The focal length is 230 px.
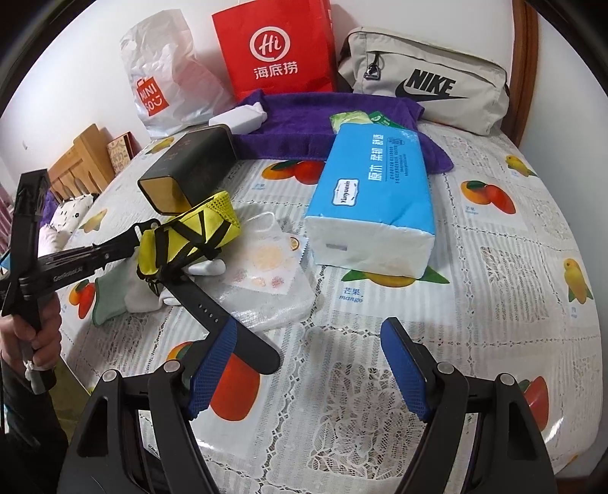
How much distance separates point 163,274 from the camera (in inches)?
6.62

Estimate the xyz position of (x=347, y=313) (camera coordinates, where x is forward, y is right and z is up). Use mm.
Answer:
(164, 28, -40)

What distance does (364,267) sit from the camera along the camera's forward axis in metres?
0.179

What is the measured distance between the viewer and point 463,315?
5.87 inches

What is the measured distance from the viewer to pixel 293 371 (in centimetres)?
14.5

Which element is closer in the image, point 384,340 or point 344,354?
point 384,340

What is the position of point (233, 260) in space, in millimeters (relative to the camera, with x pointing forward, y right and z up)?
(200, -67, -2)

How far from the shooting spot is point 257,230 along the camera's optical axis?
21.4 centimetres

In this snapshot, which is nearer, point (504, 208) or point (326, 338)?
point (326, 338)

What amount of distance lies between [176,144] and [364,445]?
0.377 meters

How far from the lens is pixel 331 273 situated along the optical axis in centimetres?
18.7

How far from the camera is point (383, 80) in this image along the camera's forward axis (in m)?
0.327

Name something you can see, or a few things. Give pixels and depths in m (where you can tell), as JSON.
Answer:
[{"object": "yellow pouch", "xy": [190, 232], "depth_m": 0.198}, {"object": "clear plastic packet", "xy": [266, 274]}, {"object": "blue tissue pack", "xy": [373, 198], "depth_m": 0.149}, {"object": "black holed strap", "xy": [205, 304], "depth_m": 0.166}]

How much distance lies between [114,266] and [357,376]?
295 millimetres

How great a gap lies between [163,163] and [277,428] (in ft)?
0.955

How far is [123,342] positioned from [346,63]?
0.585 m

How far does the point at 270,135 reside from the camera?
0.271 meters

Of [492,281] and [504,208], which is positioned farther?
[504,208]
